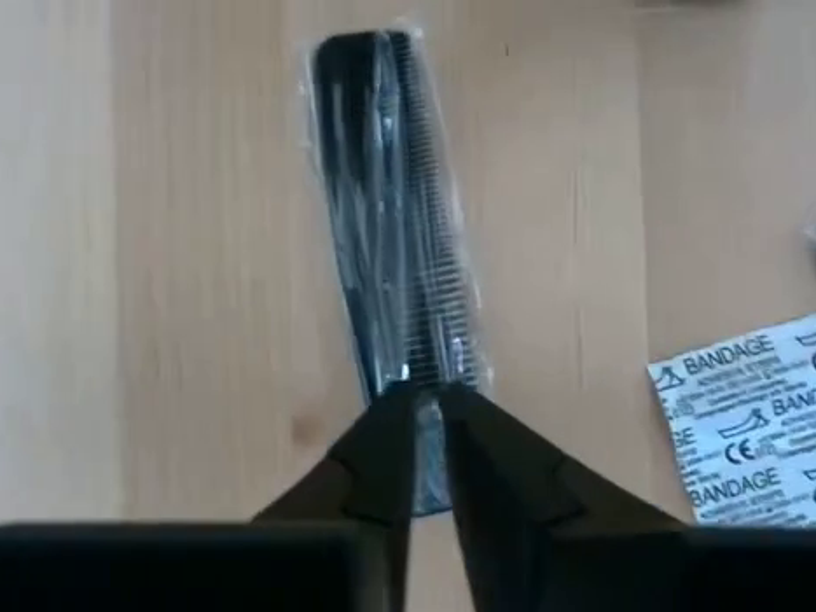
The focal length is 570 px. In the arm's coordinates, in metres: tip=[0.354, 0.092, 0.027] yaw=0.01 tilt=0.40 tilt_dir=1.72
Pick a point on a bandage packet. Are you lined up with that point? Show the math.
Bandage packet: pixel (794, 411)
Going straight down, the gripper lands at: (429, 387)
Offset right in the image: about 0.094 m
Offset up in the image: about -0.006 m
Image right, in the arm's axes = (cos(yaw), sin(yaw)) = (cos(0.01), sin(0.01)) = (1.000, 0.010)
Image up, in the arm's axes = (-sin(yaw), cos(yaw)) = (-0.010, 1.000)
Move = offset right * image right + offset up * image up = 0.094 * (1.000, 0.010) + (-0.006) * (-0.010, 1.000) = (0.094, -0.005) m
Goal = tip + move = (0.354, 0.092) + (0.094, -0.005) = (0.448, 0.087) m
Distance to move = sqrt(0.094^2 + (-0.005)^2) = 0.094 m
Lined up (within 0.02 m)? 0.094 >= 0.02, so no
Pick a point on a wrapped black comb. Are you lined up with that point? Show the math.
Wrapped black comb: pixel (399, 369)
Going straight down, the gripper lands at: (429, 387)
Offset right in the image: about -0.007 m
Offset up in the image: about 0.004 m
Image right, in the arm's axes = (cos(yaw), sin(yaw)) = (cos(0.01), sin(0.01)) = (1.000, 0.010)
Image up, in the arm's axes = (-sin(yaw), cos(yaw)) = (-0.010, 1.000)
Move = offset right * image right + offset up * image up = -0.007 * (1.000, 0.010) + 0.004 * (-0.010, 1.000) = (-0.007, 0.004) m
Goal = tip + move = (0.354, 0.092) + (-0.007, 0.004) = (0.347, 0.096) m
Distance to move = sqrt((-0.007)^2 + 0.004^2) = 0.008 m
Lined up (within 0.02 m)? 0.008 < 0.02, so yes
